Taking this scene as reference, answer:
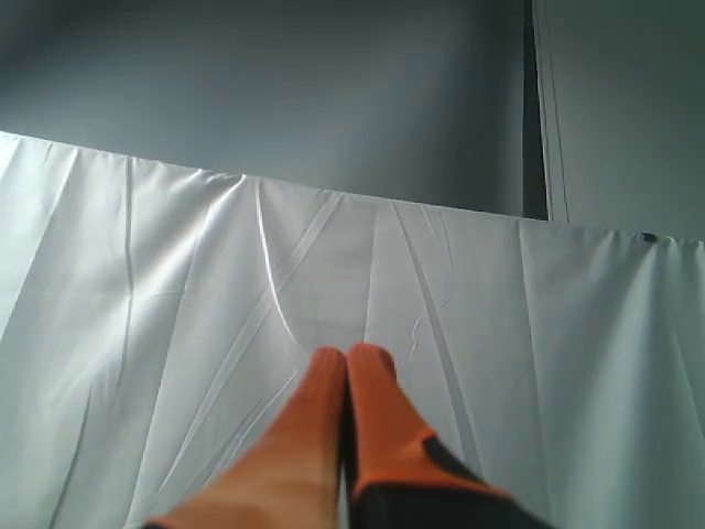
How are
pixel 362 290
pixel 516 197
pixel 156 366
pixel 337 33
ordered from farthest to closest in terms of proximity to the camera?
pixel 337 33
pixel 516 197
pixel 362 290
pixel 156 366

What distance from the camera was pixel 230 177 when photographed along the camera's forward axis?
796 millimetres

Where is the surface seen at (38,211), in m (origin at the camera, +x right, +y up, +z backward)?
(-0.412, 0.040, -0.722)

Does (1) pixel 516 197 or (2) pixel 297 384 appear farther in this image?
(1) pixel 516 197

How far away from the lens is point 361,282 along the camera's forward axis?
759mm

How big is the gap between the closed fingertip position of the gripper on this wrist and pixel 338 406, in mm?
30

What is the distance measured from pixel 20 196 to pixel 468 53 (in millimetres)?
857

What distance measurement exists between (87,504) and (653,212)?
100.2cm

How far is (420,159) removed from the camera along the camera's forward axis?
100.5cm

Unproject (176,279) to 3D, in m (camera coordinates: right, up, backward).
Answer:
(-0.231, -0.051, -0.722)

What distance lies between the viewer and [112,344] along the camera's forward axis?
0.678 m

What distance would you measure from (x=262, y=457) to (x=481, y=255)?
0.748 metres

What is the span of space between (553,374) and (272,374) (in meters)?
0.374

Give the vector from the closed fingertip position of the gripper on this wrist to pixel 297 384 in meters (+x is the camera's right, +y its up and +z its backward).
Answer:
(-0.067, -0.150, -0.573)

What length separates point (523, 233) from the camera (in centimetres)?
81.7

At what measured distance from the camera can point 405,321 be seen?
0.735 meters

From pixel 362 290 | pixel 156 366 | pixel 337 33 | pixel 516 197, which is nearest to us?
pixel 156 366

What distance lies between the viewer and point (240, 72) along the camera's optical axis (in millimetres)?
1031

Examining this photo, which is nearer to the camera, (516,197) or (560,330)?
(560,330)

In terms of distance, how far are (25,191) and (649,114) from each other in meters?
1.128

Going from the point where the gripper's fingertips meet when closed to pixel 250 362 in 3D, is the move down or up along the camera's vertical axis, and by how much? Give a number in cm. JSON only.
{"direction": "down", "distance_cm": 12.3}

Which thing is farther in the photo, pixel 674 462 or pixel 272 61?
pixel 272 61

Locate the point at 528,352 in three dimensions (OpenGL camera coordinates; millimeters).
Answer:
(240, -150, -738)

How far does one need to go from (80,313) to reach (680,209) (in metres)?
1.018

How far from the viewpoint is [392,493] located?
0.216ft

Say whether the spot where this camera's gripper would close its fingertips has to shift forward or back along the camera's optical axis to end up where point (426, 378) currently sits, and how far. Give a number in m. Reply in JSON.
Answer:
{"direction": "forward", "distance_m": 0.582}

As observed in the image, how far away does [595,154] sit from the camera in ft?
3.469
